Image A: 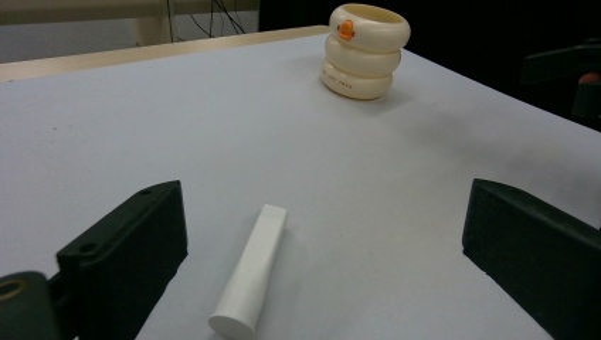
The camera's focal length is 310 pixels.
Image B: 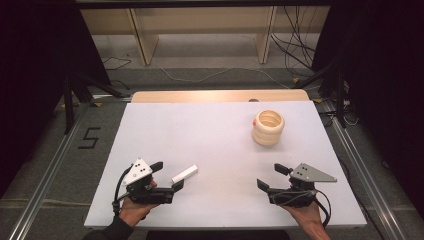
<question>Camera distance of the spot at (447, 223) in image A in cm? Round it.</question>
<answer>27 centimeters</answer>
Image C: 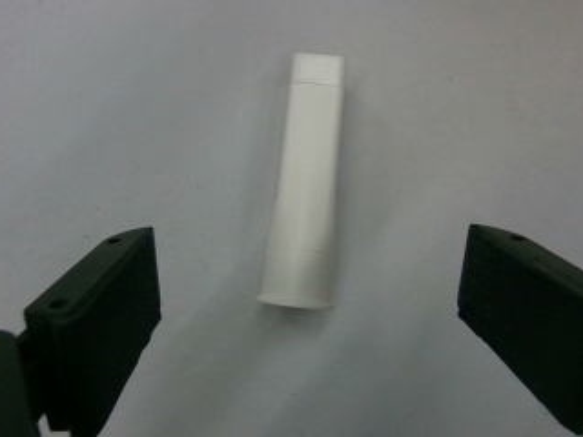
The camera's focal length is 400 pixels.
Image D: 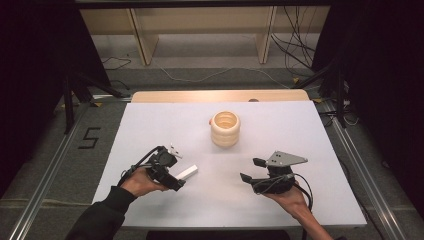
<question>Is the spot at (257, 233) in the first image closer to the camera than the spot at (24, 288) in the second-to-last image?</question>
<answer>No</answer>
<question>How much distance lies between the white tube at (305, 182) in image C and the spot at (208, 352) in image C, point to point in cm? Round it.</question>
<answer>8 centimeters</answer>
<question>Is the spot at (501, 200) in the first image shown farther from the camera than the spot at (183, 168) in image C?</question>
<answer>No</answer>
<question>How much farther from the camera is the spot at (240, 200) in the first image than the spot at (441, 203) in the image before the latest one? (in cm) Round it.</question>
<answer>10 centimeters</answer>
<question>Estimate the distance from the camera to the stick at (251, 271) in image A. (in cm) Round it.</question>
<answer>19 centimeters</answer>
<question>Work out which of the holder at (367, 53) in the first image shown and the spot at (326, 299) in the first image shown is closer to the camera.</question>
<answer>The spot at (326, 299) in the first image shown</answer>
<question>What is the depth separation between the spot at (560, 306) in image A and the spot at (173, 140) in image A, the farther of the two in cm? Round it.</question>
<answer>24 centimeters</answer>
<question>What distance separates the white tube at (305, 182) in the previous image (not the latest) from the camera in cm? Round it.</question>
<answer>14 centimeters</answer>
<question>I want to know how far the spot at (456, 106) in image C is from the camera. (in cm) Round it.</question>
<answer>17 centimeters</answer>
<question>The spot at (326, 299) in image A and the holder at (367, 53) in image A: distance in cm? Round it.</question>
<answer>29 centimeters</answer>
